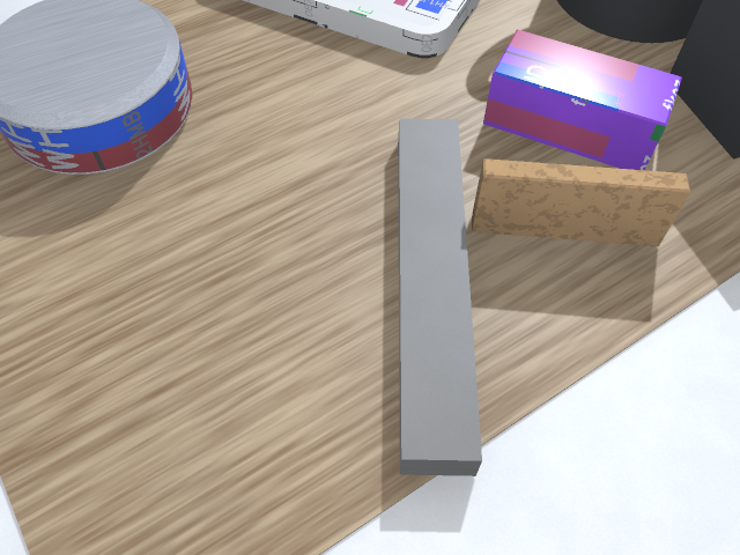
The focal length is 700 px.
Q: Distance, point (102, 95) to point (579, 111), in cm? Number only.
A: 19.3
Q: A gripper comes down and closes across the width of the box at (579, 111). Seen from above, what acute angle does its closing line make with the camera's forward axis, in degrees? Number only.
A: 25
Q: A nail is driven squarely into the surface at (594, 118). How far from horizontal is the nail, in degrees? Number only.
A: 0
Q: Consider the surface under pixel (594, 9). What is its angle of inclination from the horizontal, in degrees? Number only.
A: 90
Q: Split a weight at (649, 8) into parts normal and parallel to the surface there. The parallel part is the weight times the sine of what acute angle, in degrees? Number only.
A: 89
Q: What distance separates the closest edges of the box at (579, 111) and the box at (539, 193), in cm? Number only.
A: 2.8
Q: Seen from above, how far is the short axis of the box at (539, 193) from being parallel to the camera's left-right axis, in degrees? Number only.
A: 85
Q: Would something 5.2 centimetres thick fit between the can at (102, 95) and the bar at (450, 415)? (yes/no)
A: Yes.
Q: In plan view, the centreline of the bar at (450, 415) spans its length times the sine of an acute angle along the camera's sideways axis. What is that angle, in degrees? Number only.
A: 1
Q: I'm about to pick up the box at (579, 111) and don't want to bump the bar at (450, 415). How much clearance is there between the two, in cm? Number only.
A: 1.8
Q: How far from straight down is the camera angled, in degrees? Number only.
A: 33
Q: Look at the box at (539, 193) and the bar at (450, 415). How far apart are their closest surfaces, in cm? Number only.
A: 0.5
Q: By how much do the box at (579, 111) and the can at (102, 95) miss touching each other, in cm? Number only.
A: 13.3
